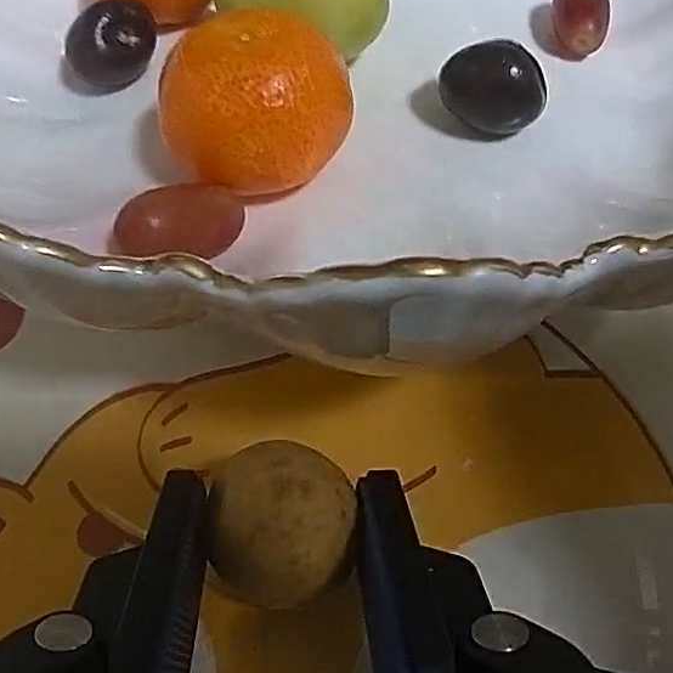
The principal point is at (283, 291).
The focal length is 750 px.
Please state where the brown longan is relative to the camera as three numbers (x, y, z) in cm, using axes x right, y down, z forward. [0.0, 3.2, 10.5]
